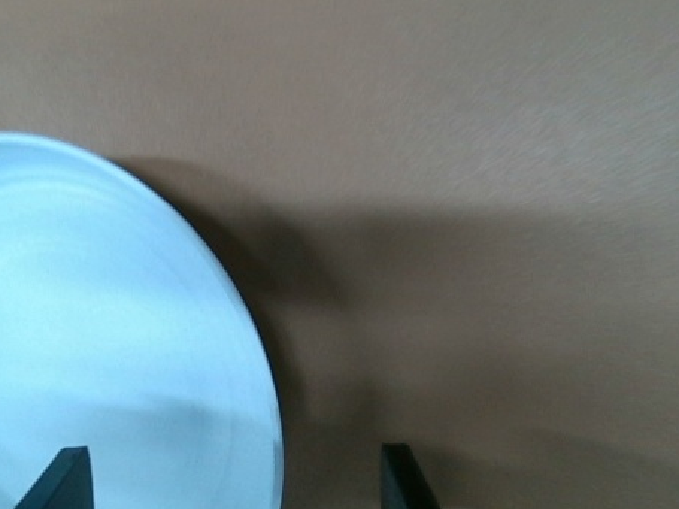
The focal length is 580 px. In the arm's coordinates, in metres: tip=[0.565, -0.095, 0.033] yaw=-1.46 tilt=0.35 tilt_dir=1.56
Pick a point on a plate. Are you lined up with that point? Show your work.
Plate: at (26, 306)
Where the gripper would land: (272, 425)
Gap right in the image ≈ -0.109 m
Gap up in the image ≈ 0.033 m
Image right, in the arm's axes = (cos(yaw), sin(yaw)) = (cos(-1.46), sin(-1.46)) = (0.111, -0.994)
Image up, in the arm's axes = (-sin(yaw), cos(yaw)) = (0.994, 0.111)
Move = gap right × image right + gap up × image up = -0.109 × (0.111, -0.994) + 0.033 × (0.994, 0.111) = (0.021, 0.112) m
Goal = tip + move = (0.565, -0.095) + (0.021, 0.112) = (0.586, 0.017) m
Distance to move = √(0.021² + 0.112²) = 0.114 m
Lined up (within 0.02 m)? 0.114 ≥ 0.02, so no
